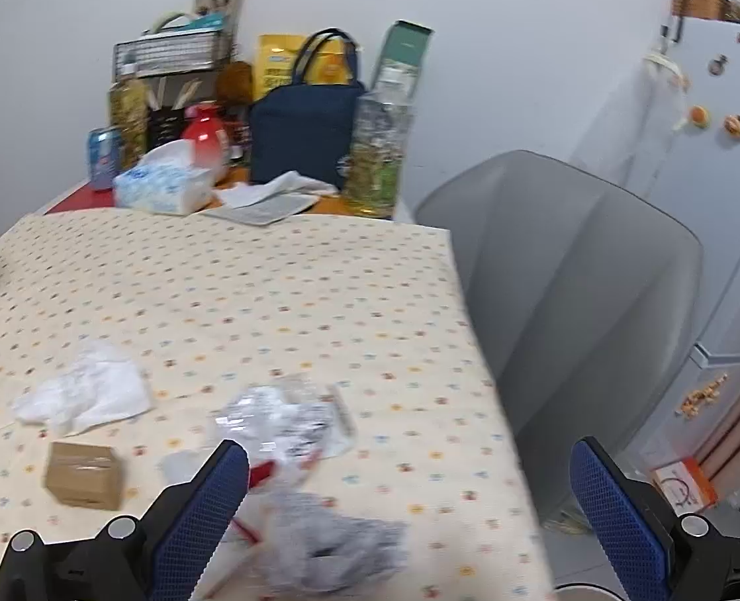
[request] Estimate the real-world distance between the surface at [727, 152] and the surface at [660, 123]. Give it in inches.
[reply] 9.3
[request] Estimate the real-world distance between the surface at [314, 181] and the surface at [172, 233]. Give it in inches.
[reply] 10.3
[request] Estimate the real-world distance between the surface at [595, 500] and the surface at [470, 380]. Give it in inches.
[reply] 10.2
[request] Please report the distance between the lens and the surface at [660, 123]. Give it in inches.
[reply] 32.9
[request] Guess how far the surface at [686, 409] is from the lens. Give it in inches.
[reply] 32.5
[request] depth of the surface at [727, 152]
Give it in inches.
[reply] 25.5
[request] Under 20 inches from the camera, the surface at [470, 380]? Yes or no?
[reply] yes
